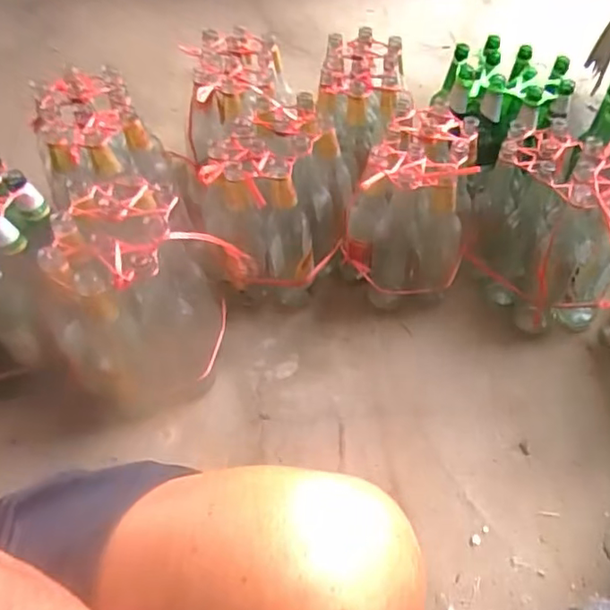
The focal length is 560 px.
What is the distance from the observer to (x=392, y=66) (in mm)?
1020

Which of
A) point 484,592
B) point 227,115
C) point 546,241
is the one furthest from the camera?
point 227,115

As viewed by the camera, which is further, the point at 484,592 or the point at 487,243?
the point at 487,243

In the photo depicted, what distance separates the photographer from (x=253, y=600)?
0.735 feet

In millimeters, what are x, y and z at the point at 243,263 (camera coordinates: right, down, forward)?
(-80, -58, 850)

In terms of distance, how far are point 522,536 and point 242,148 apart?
0.688 meters

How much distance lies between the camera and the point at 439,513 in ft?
2.404

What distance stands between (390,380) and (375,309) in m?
0.145

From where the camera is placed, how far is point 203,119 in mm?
1059

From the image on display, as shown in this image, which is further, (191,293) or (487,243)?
(487,243)

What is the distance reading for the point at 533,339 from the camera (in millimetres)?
908

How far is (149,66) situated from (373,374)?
1144mm

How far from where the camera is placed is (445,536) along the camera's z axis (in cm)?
71.3

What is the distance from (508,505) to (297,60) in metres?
1.385

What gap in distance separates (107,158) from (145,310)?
0.861 feet

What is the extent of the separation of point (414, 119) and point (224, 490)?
0.815 meters

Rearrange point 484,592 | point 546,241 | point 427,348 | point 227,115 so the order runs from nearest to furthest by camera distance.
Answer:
point 484,592
point 546,241
point 427,348
point 227,115

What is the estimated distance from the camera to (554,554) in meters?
0.686

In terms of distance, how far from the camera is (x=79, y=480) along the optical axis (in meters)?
0.314

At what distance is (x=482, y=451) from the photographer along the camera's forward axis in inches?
30.97

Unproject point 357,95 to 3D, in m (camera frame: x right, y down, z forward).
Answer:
(0.100, -0.353, 0.963)

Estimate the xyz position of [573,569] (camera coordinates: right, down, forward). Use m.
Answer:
(0.352, 0.344, 0.671)

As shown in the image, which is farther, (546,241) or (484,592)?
(546,241)
